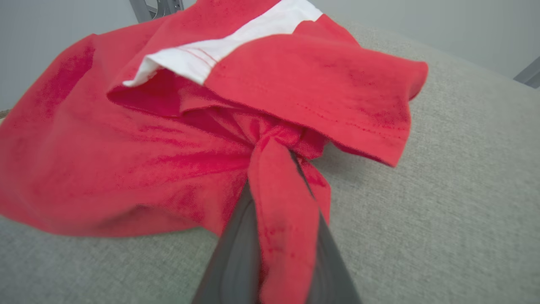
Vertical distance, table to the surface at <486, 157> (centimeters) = 0.0
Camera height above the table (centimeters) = 11.2
